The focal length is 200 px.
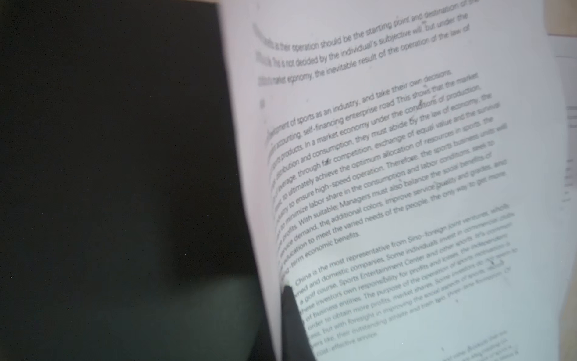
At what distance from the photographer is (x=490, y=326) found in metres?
0.130

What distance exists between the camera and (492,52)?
0.352 ft

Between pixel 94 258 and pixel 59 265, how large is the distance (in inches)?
0.48

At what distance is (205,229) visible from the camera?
0.316 ft

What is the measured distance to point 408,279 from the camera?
116mm

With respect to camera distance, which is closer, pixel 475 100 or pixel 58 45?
pixel 58 45

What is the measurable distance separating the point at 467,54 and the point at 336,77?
6.9 cm

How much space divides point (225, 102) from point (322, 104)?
0.045m

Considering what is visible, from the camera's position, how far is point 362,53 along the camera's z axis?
0.098 meters

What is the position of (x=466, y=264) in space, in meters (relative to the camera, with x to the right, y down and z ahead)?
(0.100, 0.044, 0.120)

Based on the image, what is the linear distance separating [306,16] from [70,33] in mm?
90

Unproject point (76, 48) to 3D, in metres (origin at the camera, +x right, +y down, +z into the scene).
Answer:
(-0.077, -0.045, 0.070)

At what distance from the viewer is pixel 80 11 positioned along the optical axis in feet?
0.227

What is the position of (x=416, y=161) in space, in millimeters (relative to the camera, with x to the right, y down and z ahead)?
(65, -9, 108)

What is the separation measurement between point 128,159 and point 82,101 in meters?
0.024

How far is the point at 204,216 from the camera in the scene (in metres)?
0.095

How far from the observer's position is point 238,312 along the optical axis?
110 mm

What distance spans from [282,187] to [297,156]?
0.049 ft

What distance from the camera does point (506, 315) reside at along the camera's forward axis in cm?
13.0

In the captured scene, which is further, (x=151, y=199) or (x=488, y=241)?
(x=488, y=241)

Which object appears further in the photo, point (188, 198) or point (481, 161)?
point (481, 161)
